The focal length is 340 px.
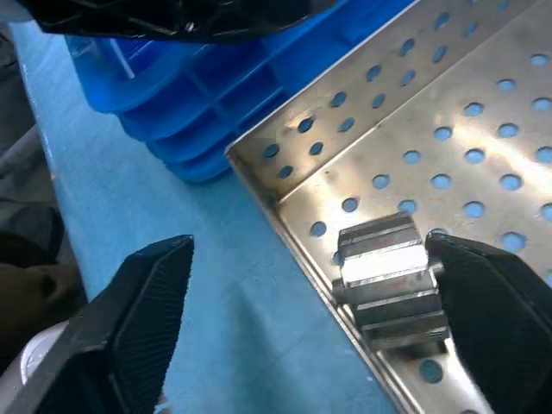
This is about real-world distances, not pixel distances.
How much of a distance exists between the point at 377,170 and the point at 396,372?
78 mm

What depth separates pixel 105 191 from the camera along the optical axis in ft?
0.671

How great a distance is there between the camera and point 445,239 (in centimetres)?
9.0

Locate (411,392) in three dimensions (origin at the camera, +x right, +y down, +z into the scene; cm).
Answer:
(4.4, 5.9, 10.7)

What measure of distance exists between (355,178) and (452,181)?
0.124 feet

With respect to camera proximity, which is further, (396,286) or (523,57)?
(523,57)

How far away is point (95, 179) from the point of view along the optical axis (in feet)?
0.699

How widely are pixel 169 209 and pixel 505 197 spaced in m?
0.150

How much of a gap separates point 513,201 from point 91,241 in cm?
20.5

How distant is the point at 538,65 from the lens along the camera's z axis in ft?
0.457

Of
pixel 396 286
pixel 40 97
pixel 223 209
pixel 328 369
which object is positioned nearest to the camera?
pixel 396 286

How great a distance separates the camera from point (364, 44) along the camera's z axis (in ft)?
0.394

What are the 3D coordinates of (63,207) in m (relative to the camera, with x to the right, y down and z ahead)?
(-0.135, 0.000, 0.216)

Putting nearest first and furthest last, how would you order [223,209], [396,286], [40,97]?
1. [396,286]
2. [223,209]
3. [40,97]

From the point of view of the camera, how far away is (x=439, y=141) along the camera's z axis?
0.142 m

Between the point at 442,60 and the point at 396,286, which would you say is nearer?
the point at 396,286

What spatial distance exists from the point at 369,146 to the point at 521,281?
9.4cm

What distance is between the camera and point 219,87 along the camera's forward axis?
12.6 centimetres

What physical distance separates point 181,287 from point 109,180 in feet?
0.476

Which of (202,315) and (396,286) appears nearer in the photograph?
(396,286)

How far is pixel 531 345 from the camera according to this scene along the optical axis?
60 millimetres

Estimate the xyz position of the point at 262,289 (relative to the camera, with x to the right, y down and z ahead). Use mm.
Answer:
(-4, 34, 142)

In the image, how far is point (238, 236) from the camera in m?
0.156
